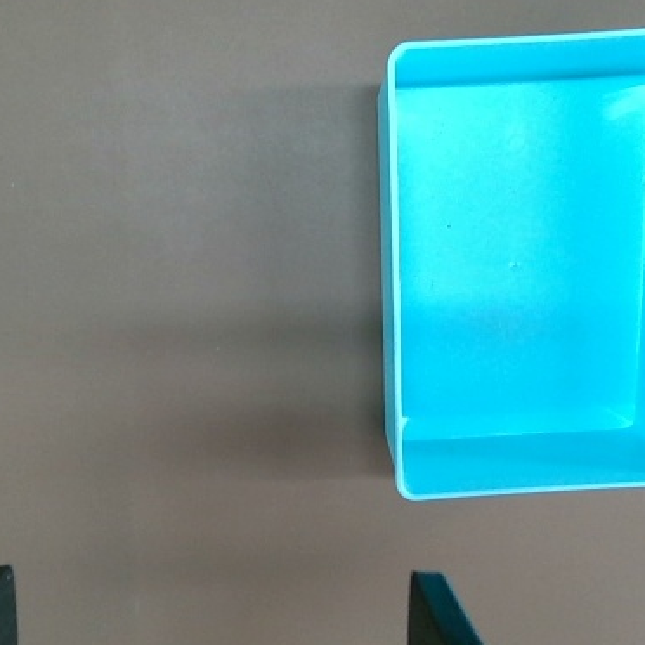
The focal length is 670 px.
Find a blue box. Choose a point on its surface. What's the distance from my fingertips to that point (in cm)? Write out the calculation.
Where the fingertips would meet: pixel (218, 588), depth ≈ 16.4 cm
Blue box: pixel (564, 172), depth ≈ 54.9 cm
Ahead = object depth - fingertip depth = 54.9 - 16.4 = 38.5 cm
Right of the fingertips ≈ 25.9 cm
Down from the fingertips ≈ -20.1 cm
Distance = √(ahead² + right² + down²) = √(38.5² + 25.9² + (-20.1)²) = 50.6 cm
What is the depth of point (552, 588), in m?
0.622
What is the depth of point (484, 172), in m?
0.549
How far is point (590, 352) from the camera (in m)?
0.578
